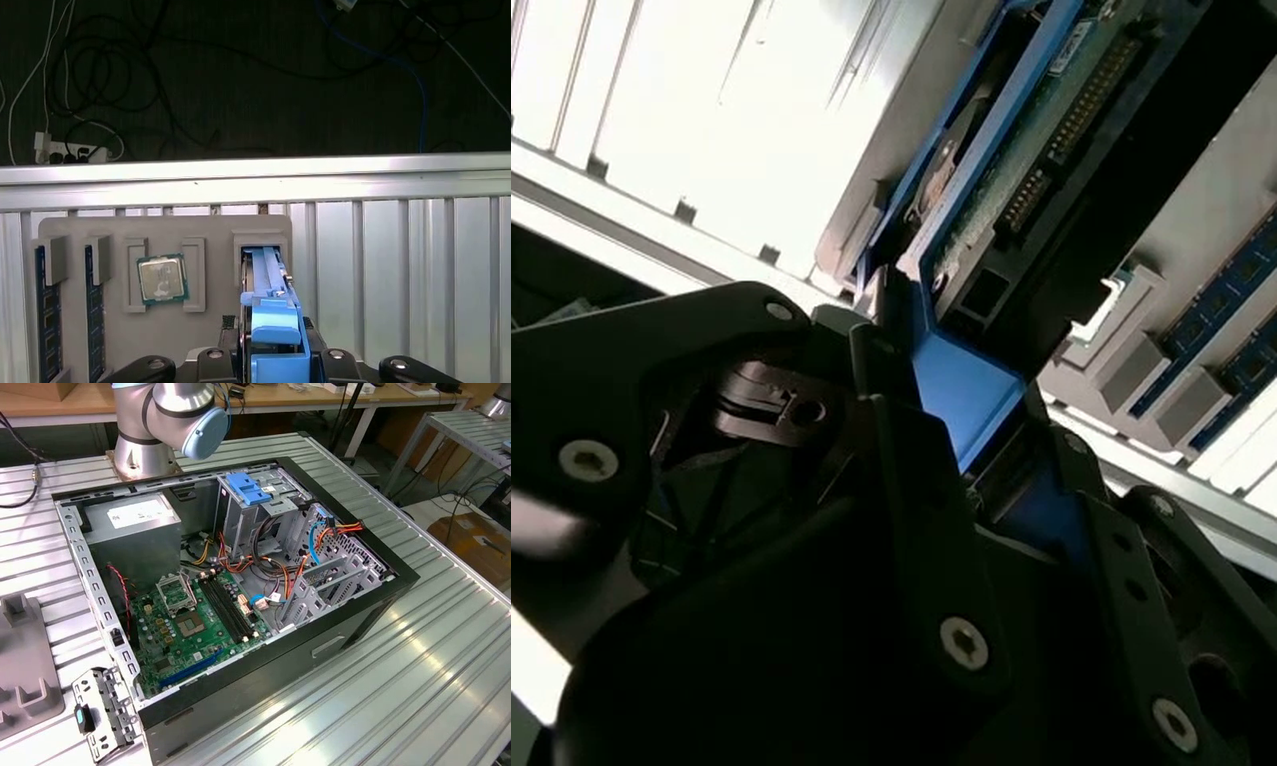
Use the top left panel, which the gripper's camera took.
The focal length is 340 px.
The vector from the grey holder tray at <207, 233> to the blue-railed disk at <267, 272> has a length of 10.2 centimetres.
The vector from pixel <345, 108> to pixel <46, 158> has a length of 99.6 centimetres.
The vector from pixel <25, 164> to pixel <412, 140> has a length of 129.1 centimetres.
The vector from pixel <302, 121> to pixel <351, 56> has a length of 27.2 centimetres.
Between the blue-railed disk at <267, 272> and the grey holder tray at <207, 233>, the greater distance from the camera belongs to the grey holder tray.
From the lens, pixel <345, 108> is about 114.7 centimetres away.
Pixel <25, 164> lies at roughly 111.0 centimetres from the camera.
